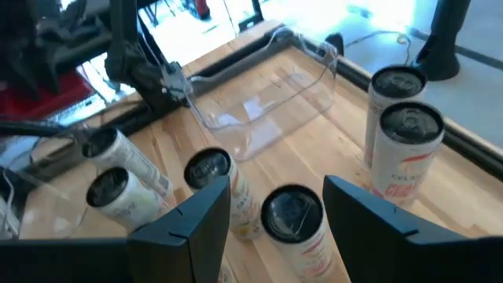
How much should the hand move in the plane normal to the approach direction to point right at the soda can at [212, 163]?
0.058 meters to the left, 0.065 meters down
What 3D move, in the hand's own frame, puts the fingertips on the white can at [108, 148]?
0.210 meters to the left, 0.075 meters down, 0.221 meters forward
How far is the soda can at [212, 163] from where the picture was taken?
roughly 0.278 meters
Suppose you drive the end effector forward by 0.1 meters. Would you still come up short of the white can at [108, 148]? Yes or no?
yes
